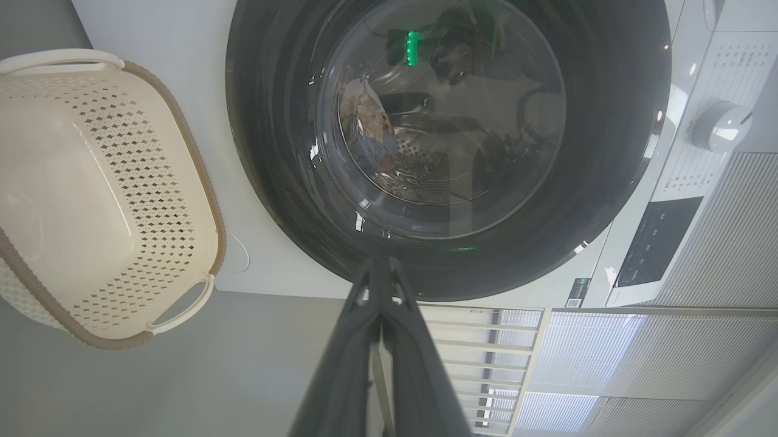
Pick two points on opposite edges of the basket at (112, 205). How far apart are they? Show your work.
Physical size ~ 29.7 cm
Opposite edges: (112, 55), (112, 348)
Size in the image = 348 - 55 = 293 px
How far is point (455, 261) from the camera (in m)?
0.40
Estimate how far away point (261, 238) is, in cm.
48.6
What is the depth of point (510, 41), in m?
0.31
